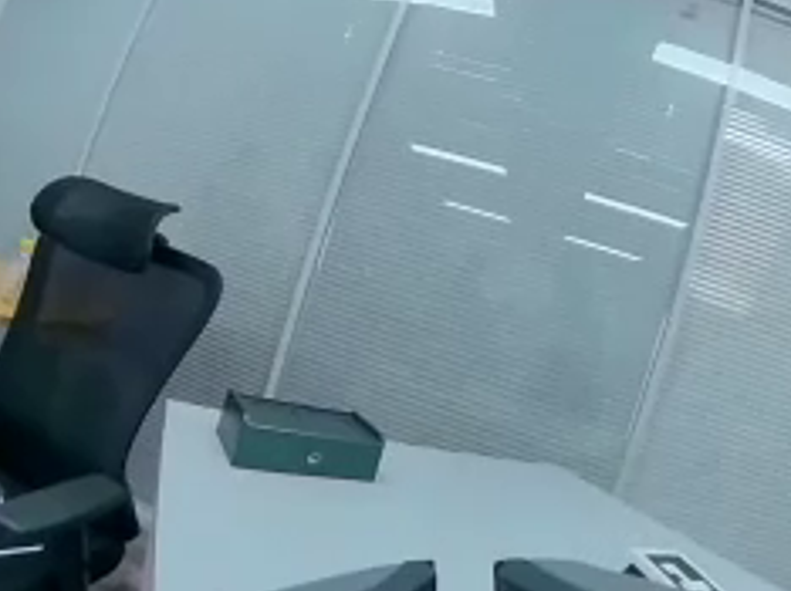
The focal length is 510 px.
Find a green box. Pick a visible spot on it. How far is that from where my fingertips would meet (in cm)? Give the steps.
Where the fingertips would meet: at (487, 549), depth ≈ 11.0 cm
Green box: at (261, 430), depth ≈ 68.1 cm
Ahead = object depth − fingertip depth = 68.1 − 11.0 = 57.1 cm
Right of the fingertips ≈ -27.5 cm
Down from the fingertips ≈ 10.9 cm
Distance = √(ahead² + right² + down²) = √(57.1² + (-27.5)² + 10.9²) = 64.3 cm
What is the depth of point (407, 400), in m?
1.43
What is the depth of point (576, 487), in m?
1.15
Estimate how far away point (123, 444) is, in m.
0.84
